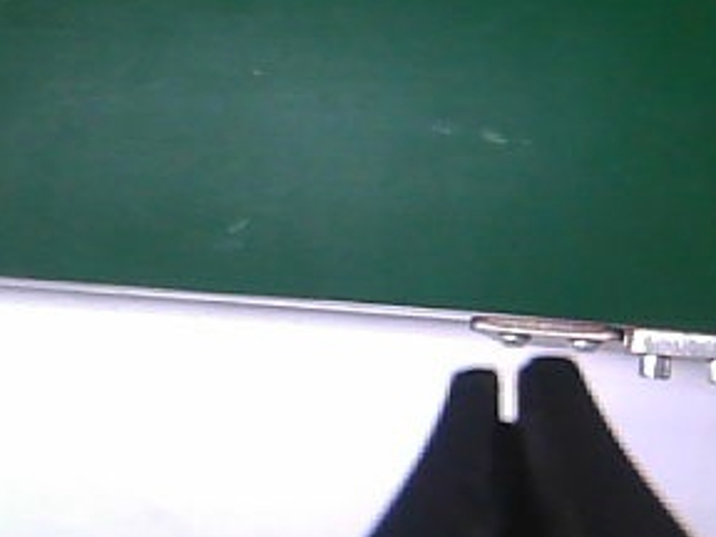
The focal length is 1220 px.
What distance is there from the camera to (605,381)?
0.326 metres

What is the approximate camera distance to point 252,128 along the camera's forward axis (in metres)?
0.276

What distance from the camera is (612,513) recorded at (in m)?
0.086

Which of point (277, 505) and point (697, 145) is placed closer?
point (697, 145)

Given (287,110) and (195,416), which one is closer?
(287,110)

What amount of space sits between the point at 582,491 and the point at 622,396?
0.796 feet

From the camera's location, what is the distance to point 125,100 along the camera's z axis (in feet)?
0.925

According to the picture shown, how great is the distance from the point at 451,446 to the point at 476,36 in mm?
184

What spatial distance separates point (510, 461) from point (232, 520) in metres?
0.257

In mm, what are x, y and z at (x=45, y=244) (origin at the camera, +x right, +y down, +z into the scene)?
(-68, -6, 282)

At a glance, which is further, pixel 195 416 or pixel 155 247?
pixel 195 416

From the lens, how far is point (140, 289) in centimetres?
27.7

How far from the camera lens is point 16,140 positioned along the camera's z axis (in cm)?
28.6

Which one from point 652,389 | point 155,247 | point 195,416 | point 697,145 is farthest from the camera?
point 195,416

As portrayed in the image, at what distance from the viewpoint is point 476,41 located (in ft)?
0.879

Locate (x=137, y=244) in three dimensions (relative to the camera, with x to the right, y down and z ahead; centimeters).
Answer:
(-4.8, -0.6, 27.8)

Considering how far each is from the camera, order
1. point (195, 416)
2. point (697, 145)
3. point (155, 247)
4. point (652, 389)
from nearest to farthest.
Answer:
1. point (697, 145)
2. point (155, 247)
3. point (652, 389)
4. point (195, 416)

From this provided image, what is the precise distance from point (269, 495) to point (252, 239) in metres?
0.094

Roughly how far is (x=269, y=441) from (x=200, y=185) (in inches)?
3.63

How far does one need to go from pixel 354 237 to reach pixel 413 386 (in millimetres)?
78

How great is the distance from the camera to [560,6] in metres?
0.265

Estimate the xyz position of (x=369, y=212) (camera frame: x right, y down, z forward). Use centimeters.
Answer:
(0.2, -1.2, 26.9)

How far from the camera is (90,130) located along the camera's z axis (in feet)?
0.928
